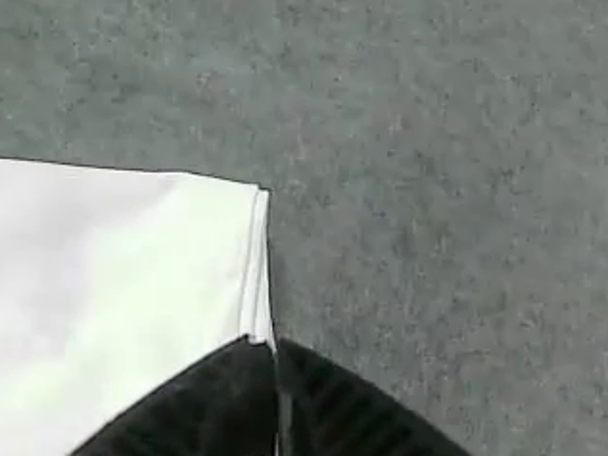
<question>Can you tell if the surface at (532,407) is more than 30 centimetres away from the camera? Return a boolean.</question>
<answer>True</answer>
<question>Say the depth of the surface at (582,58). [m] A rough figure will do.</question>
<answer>It's roughly 0.49 metres from the lens.</answer>
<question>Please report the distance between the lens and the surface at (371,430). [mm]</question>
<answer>Close to 111 millimetres.</answer>
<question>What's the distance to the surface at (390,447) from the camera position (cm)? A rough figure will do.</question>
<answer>Around 11 centimetres.</answer>
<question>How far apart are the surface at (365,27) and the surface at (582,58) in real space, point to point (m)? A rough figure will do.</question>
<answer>The distance is about 0.14 metres.</answer>
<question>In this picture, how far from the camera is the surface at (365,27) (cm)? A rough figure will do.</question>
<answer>Roughly 43 centimetres from the viewpoint.</answer>
